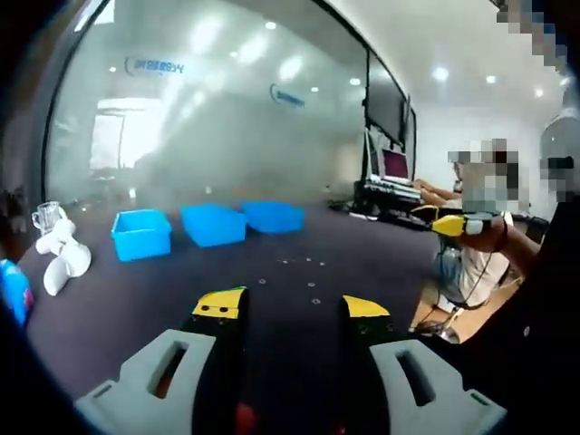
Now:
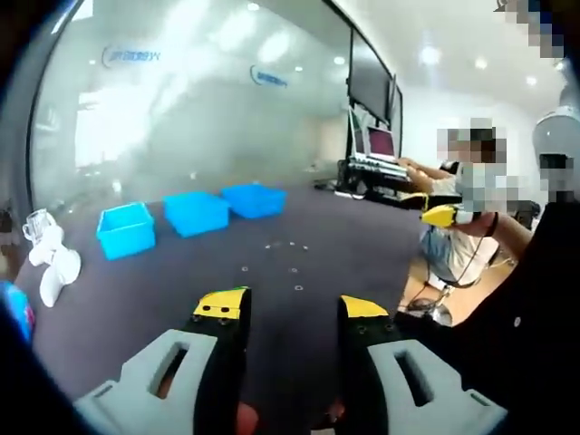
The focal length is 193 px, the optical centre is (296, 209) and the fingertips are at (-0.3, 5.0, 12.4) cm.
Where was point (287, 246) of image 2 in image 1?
[304, 262]
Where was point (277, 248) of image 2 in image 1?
[294, 264]
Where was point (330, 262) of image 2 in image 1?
[346, 278]
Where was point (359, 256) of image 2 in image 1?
[374, 274]
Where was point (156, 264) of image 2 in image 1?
[170, 270]
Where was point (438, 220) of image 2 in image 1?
[448, 229]
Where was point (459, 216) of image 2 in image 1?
[469, 226]
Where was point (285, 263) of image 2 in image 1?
[302, 277]
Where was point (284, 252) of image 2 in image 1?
[301, 267]
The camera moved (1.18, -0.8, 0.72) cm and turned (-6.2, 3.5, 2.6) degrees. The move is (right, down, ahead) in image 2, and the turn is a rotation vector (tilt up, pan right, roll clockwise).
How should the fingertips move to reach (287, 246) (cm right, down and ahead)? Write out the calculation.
Same point in image 1: (304, 262)
Lens distortion: small
With the camera's turn undone = (304, 262) rotated by (6.2, -3.5, -2.6) degrees = (294, 240)
Parallax in x = 294 − 287 = 7 px, too small to triangulate
Estimated depth ≈ 33.9 cm
Right of the camera = (x − centre x) × depth / focal length = (287 − 296) × 33.9 / 193 = -1.6 cm
Down from the camera = (y − centre y) × depth / focal length = (246 − 209) × 33.9 / 193 = 6.5 cm
Offset = (right, down, depth) − fingertips = (-1.6, 6.5, 33.9) − (-0.3, 5.0, 12.4) = (-1.3, 1.5, 21.5) cm
Between the fingers? no
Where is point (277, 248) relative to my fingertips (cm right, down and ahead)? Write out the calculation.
Same point in image 1: (294, 264)
Lens distortion: small
With the camera's turn undone = (294, 264) rotated by (6.2, -3.5, -2.6) degrees = (284, 242)
Parallax in x = 284 − 277 = 7 px, too small to triangulate
Estimated depth ≈ 32.8 cm
Right of the camera ≈ -3.2 cm
Down from the camera ≈ 6.8 cm
Offset = (right, down, depth) − fingertips = (-3.2, 6.8, 32.8) − (-0.3, 5.0, 12.4) = (-2.9, 1.8, 20.4) cm
Between the fingers? no
